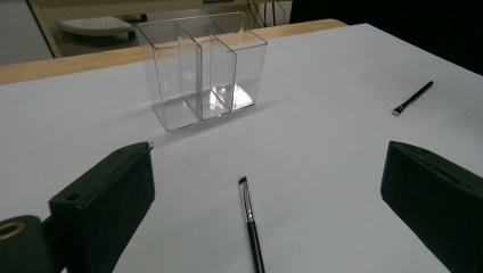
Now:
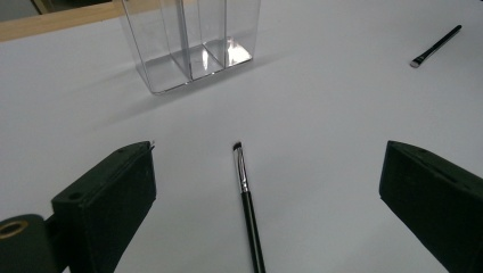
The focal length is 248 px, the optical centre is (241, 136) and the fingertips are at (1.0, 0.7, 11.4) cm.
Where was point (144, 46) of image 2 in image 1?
[164, 89]
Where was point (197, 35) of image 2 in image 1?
[207, 81]
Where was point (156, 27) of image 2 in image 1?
[173, 72]
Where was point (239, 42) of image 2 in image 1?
[243, 88]
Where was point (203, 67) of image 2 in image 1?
[210, 109]
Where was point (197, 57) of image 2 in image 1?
[206, 100]
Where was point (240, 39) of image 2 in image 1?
[245, 85]
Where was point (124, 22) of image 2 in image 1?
[149, 65]
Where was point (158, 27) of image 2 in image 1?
[175, 72]
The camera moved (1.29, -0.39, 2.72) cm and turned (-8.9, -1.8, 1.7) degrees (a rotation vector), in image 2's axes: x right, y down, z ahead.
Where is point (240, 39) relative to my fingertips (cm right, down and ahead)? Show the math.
Match in image 1: (245, 85)
Lens distortion: small
With the camera's turn undone = (245, 85) rotated by (8.9, 1.8, -1.7) degrees = (251, 43)
Disparity in x = 251 - 240 = 11 px
Pixels from centre = 251 - 241 = 10 px
Depth = (focal length · move right - pixels from centre · move ahead) / disparity = (248 · 1.29 - 10 · 2.72) / 11 = (319.92 - 27.2) / 11 = 292.72 / 11 = 26.6 cm
Right of the camera = (x - centre x) · depth / focal length = (240 - 241) · 26.6 / 248 = -0.1 cm
Down from the camera = (y - centre y) · depth / focal length = (39 - 136) · 26.6 / 248 = -10.4 cm
From the fingertips = (right, down, depth) - fingertips = (-0.1, -10.4, 26.6) - (1.0, 0.7, 11.4) = (-1.1, -11.1, 15.2) cm
Would closing now pinch that exact spot? no
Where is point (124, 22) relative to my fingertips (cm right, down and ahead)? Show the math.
Match in image 1: (149, 65)
Lens distortion: small
With the camera's turn undone = (149, 65) rotated by (8.9, 1.8, -1.7) degrees = (150, 25)
Disparity in x = 150 - 124 = 26 px
Pixels from centre = 150 - 241 = -91 px
Depth = (focal length · move right - pixels from centre · move ahead) / disparity = (248 · 1.29 - (-91) · 2.72) / 26 = (319.92 - (-247.52)) / 26 = 567.44 / 26 = 21.8 cm
Right of the camera ≈ -10.4 cm
Down from the camera ≈ -10.2 cm
From the fingertips = (right, down, depth) - fingertips = (-10.4, -10.2, 21.8) - (1.0, 0.7, 11.4) = (-11.4, -10.9, 10.4) cm
Would closing now pinch that exact spot? no
